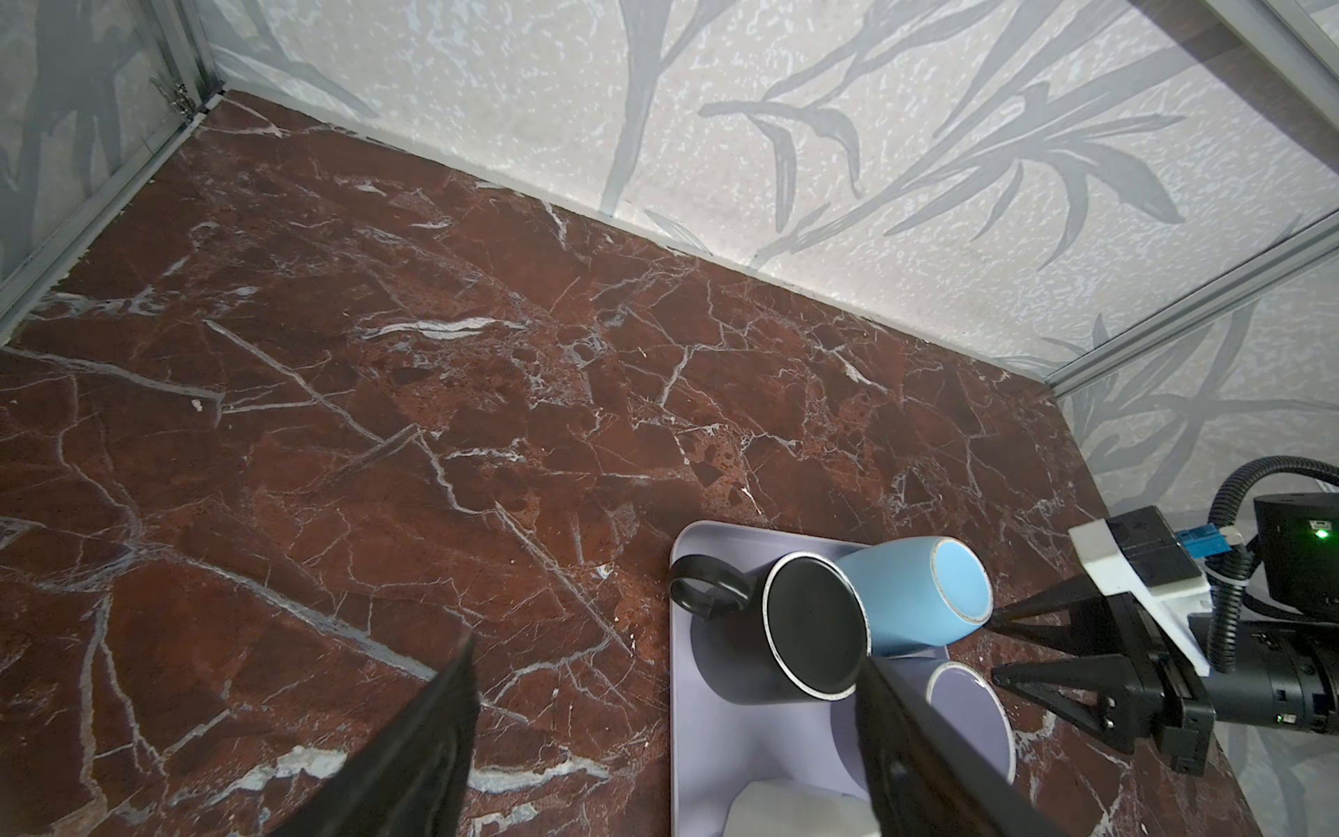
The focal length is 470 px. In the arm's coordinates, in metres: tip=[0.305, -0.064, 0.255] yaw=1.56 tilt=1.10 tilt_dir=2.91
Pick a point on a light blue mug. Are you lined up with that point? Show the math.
Light blue mug: at (918, 579)
Going straight down, the gripper lands at: (504, 726)
Gap right in the image ≈ 0.260 m
Gap up in the image ≈ 0.084 m
Image right, in the arm's axes = (cos(yaw), sin(yaw)) = (cos(1.56), sin(1.56)) = (0.011, 1.000)
Image up, in the arm's axes = (-sin(yaw), cos(yaw)) = (-1.000, 0.011)
Move = gap right · image right + gap up · image up = 0.260 · (0.011, 1.000) + 0.084 · (-1.000, 0.011) = (-0.081, 0.261) m
New position = tip + move = (0.305, -0.064) + (-0.081, 0.261) = (0.224, 0.197) m
Distance to move = √((-0.081)² + 0.261²) = 0.273 m
Lined up (within 0.02 m)? 0.273 ≥ 0.02, so no
